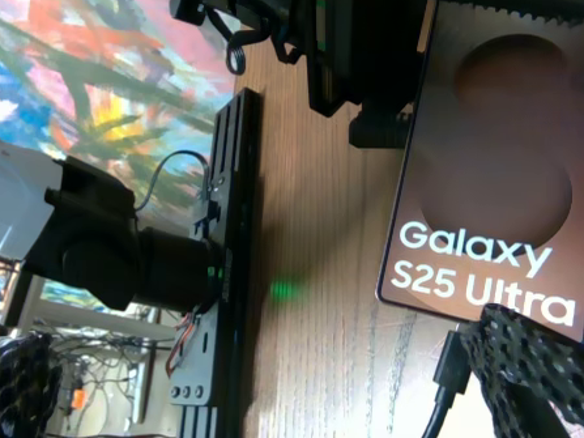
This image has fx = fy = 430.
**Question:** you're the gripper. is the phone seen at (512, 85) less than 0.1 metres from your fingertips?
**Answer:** No

